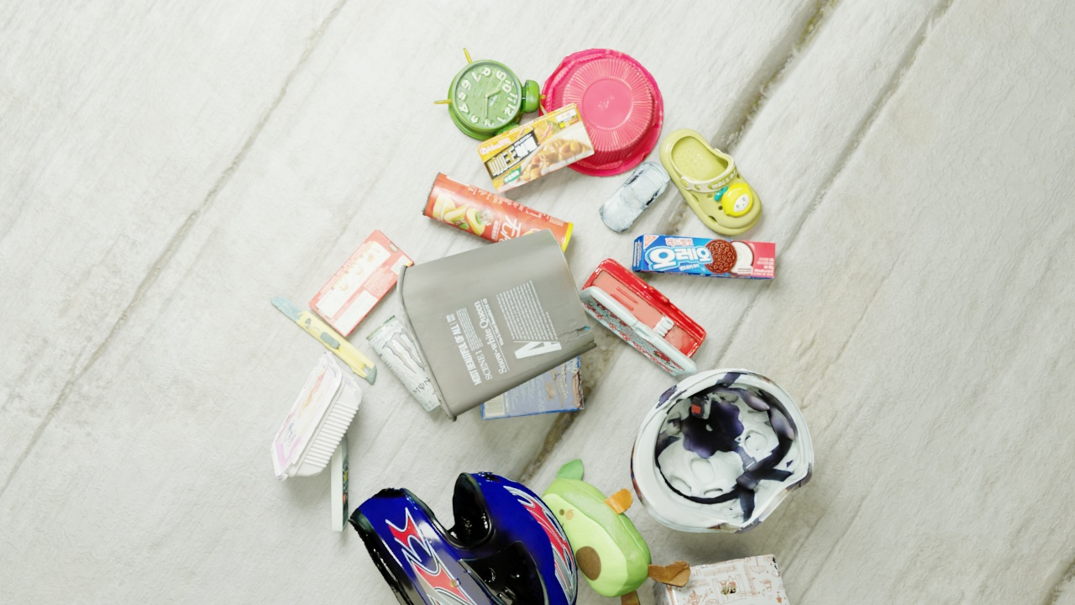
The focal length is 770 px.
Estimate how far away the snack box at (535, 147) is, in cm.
110.2
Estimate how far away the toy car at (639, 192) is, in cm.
116.5
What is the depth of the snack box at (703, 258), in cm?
116.6
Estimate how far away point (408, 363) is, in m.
1.113
